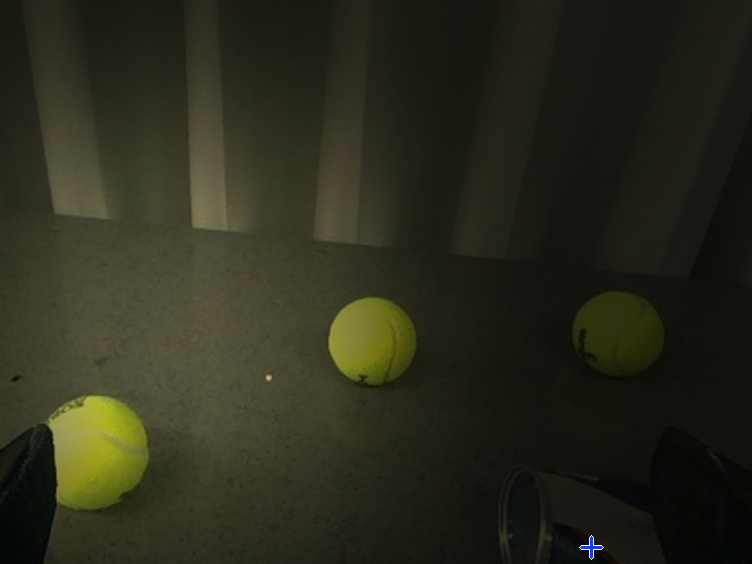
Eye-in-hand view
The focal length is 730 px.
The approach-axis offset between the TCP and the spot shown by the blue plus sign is 18.2cm.
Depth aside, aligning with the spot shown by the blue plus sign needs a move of 15.2cm to the right and 22.4cm down.
